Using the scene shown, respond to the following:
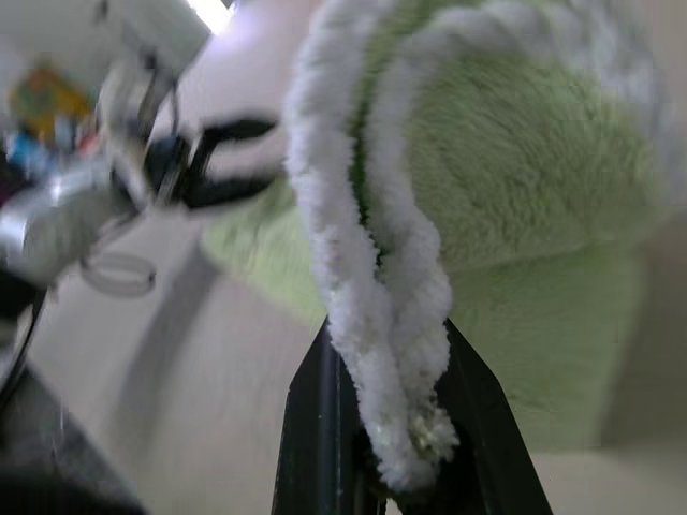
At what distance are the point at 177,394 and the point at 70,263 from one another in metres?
0.143

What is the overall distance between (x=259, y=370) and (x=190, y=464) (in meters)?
0.076

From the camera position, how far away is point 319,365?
0.207 ft

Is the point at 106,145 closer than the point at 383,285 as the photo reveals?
No

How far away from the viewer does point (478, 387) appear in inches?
2.45

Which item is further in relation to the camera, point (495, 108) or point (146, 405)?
point (146, 405)

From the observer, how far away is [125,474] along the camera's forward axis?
0.312 m

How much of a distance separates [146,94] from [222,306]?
17.1cm

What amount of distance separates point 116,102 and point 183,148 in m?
0.054

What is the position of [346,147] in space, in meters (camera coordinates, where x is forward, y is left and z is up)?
(0.067, -0.001, 0.017)

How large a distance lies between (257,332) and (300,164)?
250 mm

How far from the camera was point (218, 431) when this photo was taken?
0.276 meters

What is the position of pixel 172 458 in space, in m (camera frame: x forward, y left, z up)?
(0.289, 0.115, -0.140)

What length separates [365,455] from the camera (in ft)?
0.185

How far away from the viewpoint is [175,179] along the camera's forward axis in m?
0.324

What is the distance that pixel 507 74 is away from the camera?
0.080 m

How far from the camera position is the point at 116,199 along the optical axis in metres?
0.336

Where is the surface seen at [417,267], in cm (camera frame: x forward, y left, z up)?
(6.5, -1.2, -0.2)

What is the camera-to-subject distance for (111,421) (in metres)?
0.356

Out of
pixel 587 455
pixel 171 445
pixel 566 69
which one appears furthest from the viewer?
pixel 171 445

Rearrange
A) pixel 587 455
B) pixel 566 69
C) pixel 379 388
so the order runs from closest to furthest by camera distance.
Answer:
pixel 379 388, pixel 566 69, pixel 587 455

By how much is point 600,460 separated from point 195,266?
33.7cm
